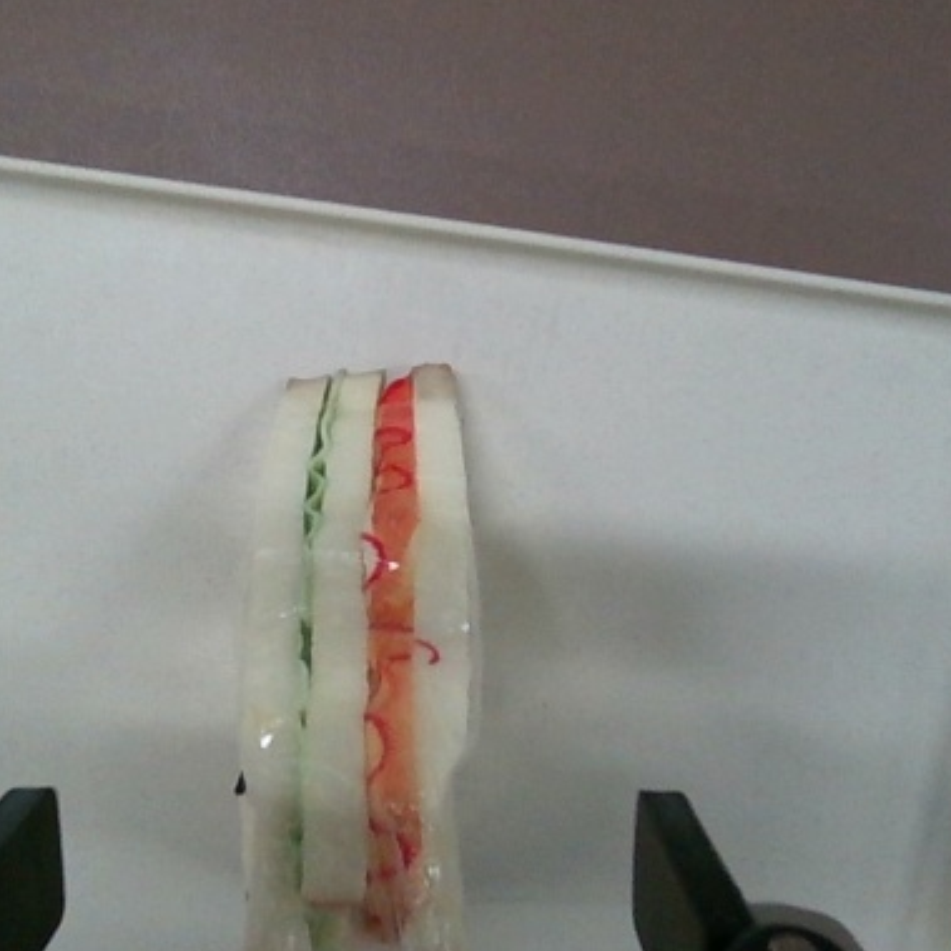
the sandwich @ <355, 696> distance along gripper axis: 4.4 cm.
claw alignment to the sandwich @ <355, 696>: 0.3 cm left and 0.2 cm up.
